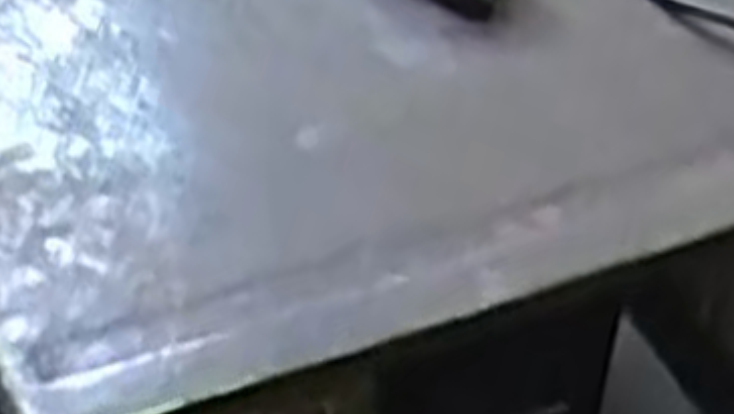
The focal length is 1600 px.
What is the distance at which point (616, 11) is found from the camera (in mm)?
595

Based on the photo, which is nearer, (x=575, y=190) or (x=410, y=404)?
(x=575, y=190)

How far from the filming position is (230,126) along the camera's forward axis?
536mm

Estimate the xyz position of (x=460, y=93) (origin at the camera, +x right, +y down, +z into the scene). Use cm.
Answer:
(3.2, -3.9, 55.5)

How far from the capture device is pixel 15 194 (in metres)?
0.510

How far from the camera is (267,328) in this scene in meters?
0.468

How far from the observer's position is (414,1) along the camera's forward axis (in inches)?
23.31

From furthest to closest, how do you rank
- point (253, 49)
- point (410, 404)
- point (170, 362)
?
point (410, 404) > point (253, 49) > point (170, 362)

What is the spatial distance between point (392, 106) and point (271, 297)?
10.3 cm

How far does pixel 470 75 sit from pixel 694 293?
14.6 centimetres

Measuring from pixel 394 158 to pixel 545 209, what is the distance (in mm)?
52

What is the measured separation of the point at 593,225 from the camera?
508 millimetres

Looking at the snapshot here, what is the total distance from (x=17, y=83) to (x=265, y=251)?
123 millimetres

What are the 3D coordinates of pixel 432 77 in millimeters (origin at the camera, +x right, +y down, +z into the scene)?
(23, -46, 567)

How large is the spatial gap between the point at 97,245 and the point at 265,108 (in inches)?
3.23

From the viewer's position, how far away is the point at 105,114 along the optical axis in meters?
0.542

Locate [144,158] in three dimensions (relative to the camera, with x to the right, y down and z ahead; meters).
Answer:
(-0.073, -0.016, 0.525)

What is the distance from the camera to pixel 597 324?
678 millimetres

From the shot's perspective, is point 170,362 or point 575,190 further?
point 575,190

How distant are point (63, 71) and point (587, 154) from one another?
18.4 centimetres

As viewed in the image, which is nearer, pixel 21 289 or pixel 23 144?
pixel 21 289

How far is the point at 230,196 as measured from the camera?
0.512m

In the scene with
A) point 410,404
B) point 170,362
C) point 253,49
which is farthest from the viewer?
point 410,404
